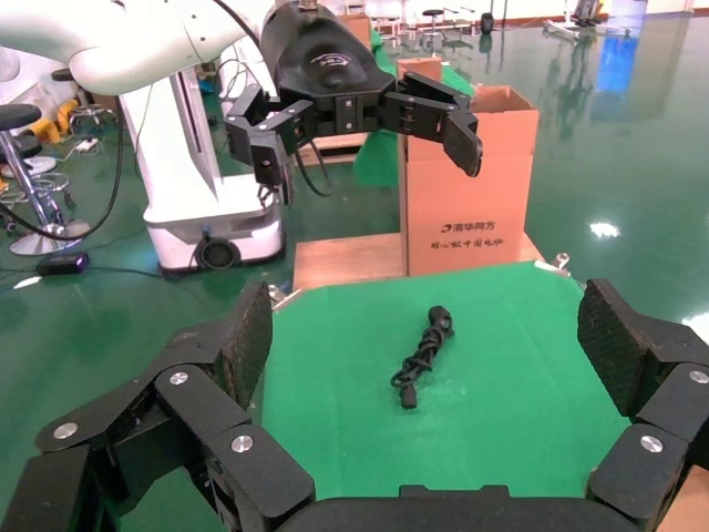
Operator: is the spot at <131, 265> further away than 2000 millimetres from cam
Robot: yes
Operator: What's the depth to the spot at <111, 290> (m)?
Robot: around 2.391 metres
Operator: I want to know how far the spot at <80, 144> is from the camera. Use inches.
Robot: around 156.9 inches
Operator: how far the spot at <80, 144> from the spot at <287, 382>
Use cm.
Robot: around 398.4 centimetres
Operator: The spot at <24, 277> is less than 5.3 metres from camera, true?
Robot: yes
